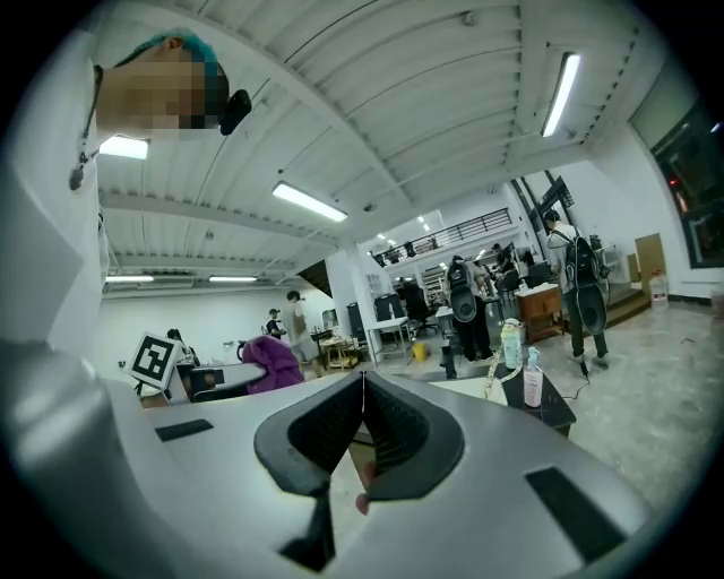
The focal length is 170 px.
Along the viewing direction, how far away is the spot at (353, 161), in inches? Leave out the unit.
69.8

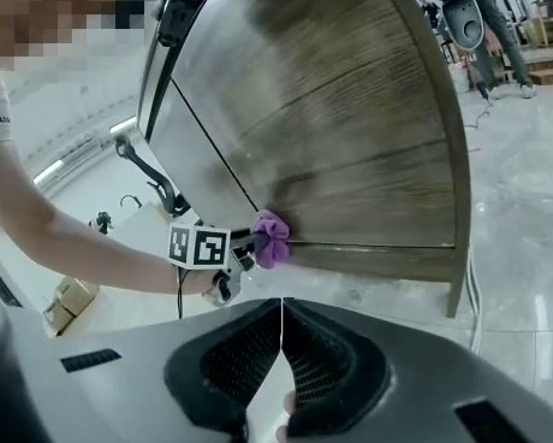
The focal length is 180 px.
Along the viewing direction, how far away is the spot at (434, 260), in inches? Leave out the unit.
8.7

